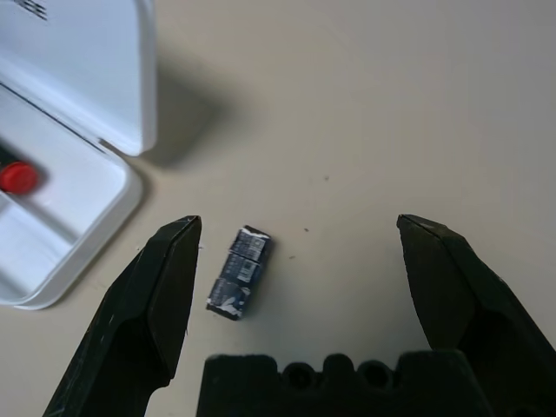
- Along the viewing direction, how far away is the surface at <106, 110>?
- Around 0.177 meters
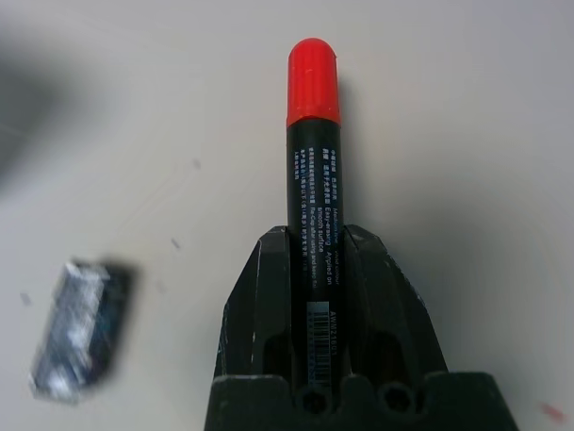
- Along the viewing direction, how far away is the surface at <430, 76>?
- Around 0.157 meters
